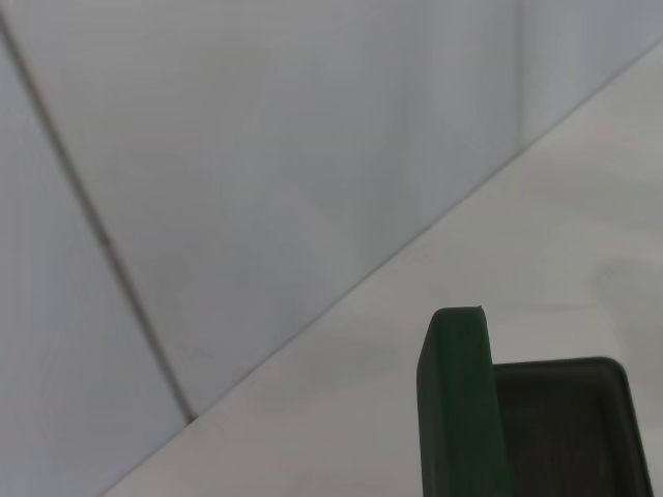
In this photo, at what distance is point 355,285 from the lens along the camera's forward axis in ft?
1.729

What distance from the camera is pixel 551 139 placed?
0.650 metres

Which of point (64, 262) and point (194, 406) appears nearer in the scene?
point (64, 262)

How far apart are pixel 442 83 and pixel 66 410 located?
1.188 feet

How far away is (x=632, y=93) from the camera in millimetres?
690

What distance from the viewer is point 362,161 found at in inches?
18.66

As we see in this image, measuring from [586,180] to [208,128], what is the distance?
37.4 cm

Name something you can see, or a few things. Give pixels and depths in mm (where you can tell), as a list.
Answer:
- green glasses case [487, 413]
- pale wall [259, 155]: 401 mm

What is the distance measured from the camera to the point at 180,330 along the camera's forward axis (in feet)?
1.343

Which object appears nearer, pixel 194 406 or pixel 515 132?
pixel 194 406

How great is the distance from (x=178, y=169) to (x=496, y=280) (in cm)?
26.8

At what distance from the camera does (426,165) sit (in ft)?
1.751

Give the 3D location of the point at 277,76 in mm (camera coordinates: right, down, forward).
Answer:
(-29, -108, 388)

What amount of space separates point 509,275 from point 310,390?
183 millimetres

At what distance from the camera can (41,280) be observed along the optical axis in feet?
1.085

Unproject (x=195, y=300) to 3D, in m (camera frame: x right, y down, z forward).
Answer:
(-0.084, 0.032, 0.408)

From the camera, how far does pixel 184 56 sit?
1.112 ft
